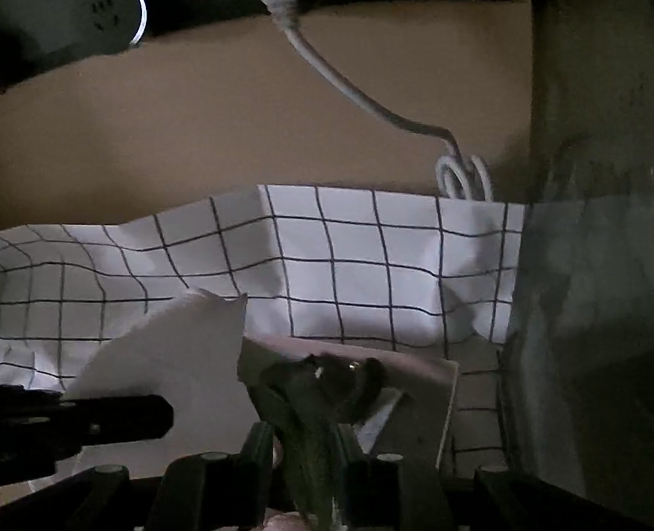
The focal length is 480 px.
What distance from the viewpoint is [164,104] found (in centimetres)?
33.9

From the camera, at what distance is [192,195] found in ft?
1.258

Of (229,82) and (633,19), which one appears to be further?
(229,82)

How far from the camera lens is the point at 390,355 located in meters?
0.331

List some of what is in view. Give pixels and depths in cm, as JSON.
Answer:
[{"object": "pale open box", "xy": [416, 402], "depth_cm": 29.3}, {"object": "worktop", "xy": [164, 131], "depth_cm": 35.3}]

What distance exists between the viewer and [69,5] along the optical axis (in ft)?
0.926

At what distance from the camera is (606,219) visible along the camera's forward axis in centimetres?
17.0

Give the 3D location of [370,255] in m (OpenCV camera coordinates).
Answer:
(0.034, -0.008, 0.367)

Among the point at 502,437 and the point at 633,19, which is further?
the point at 502,437

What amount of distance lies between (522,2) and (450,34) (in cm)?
5.6

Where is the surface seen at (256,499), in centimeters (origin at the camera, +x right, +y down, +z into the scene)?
(-1.4, 4.7, 8.6)

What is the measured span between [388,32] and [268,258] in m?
0.208

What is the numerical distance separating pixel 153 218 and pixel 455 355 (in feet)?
0.869

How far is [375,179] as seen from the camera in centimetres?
35.4

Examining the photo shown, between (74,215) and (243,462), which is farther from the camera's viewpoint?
(74,215)

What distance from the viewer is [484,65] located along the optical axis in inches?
11.57

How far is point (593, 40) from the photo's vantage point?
0.498 ft

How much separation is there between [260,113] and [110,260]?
186mm
